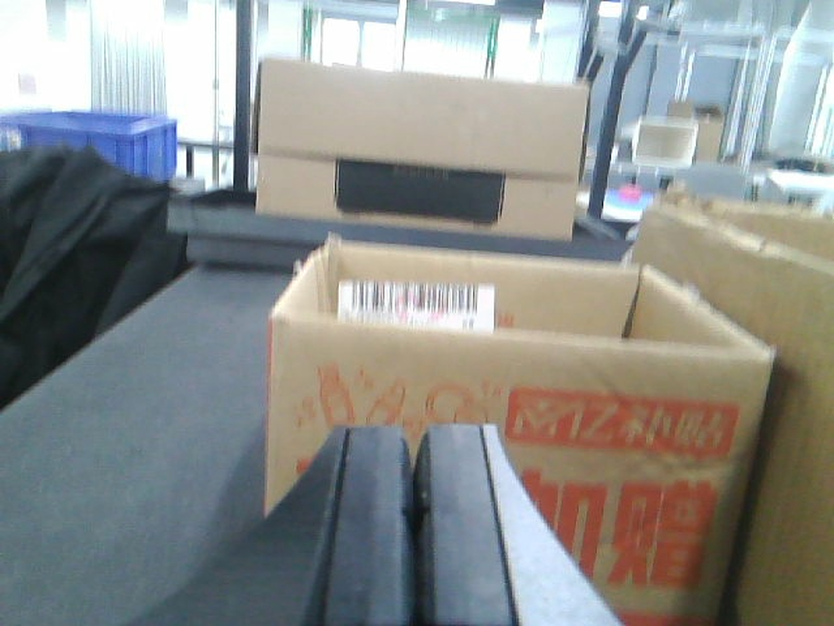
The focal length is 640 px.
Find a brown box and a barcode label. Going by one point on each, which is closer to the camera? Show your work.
Brown box: at (781, 432), depth ~ 26.8 cm
Barcode label: at (418, 304), depth ~ 38.1 cm
Depths: 26.8 < 38.1
Closer to the camera: brown box
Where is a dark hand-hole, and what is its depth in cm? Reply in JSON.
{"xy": [418, 192], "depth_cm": 93.6}
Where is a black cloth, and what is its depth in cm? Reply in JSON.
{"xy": [65, 261], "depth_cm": 88.4}
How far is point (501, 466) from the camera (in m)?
0.092
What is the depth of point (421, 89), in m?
0.878
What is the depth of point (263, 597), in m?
0.063
